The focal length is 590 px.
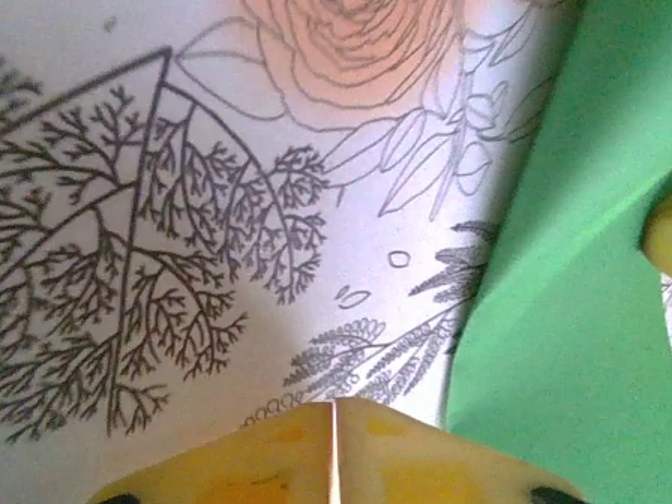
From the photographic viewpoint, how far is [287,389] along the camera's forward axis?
3.66 inches

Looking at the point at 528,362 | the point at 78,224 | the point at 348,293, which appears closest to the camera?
the point at 78,224

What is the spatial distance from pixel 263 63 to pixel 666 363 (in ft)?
0.55

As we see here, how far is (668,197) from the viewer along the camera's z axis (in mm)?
160

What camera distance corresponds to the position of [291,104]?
0.07 meters

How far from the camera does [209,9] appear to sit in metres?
0.06

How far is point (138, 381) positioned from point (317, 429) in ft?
0.08

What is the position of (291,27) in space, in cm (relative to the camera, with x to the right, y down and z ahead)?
(-0.5, -2.7, 6.8)

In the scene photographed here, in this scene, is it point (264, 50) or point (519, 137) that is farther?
point (519, 137)

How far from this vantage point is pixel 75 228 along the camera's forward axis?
61 mm

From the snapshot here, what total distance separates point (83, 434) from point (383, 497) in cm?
3.7

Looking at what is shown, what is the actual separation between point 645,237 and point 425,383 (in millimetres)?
85

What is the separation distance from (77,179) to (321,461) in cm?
4.3

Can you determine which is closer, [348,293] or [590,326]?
[348,293]

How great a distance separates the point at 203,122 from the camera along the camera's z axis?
0.07 metres

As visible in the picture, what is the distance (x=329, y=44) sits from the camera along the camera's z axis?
0.07 metres

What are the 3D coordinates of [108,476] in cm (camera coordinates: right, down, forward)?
(-3.0, 2.9, 7.7)

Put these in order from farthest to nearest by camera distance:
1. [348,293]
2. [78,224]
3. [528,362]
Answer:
[528,362]
[348,293]
[78,224]

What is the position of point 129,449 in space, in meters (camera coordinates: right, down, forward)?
(-0.027, 0.026, 0.078)

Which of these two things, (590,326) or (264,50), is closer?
(264,50)

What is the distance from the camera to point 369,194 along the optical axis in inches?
3.43

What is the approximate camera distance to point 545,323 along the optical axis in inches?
5.49

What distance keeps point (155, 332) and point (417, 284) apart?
0.05m
